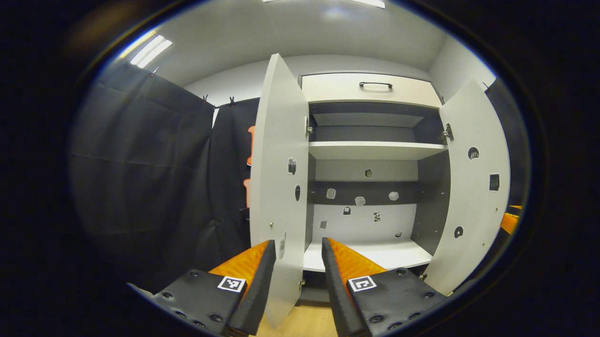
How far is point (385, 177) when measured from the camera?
22.72 inches

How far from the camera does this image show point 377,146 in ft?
1.246

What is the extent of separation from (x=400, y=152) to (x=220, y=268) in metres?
0.559

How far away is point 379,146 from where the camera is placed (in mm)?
375

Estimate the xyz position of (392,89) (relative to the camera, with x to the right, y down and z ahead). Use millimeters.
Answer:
(296, -285, 361)

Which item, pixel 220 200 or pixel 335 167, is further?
pixel 220 200

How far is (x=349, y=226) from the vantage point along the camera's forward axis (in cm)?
61.5

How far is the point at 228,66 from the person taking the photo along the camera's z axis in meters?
1.772

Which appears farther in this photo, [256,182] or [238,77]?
[238,77]

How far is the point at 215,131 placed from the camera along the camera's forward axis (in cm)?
93.2

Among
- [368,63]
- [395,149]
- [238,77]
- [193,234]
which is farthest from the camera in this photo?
[238,77]

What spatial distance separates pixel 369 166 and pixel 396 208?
9.72 inches

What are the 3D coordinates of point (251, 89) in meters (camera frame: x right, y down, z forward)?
(-0.561, -1.068, 1.515)

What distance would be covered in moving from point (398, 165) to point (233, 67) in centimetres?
272.5

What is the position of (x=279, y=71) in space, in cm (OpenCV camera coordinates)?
(-3.9, -21.5, 24.1)

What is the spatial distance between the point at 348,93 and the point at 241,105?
89.1 cm

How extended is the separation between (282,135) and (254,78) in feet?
5.961

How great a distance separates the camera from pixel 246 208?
89.0 centimetres

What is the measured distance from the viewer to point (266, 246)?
0.124 m

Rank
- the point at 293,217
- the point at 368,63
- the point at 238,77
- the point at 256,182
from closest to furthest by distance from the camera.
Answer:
the point at 256,182 → the point at 293,217 → the point at 368,63 → the point at 238,77

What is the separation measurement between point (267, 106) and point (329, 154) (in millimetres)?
364

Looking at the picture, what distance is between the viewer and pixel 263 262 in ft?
0.306

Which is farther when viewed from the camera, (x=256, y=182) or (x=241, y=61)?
(x=241, y=61)
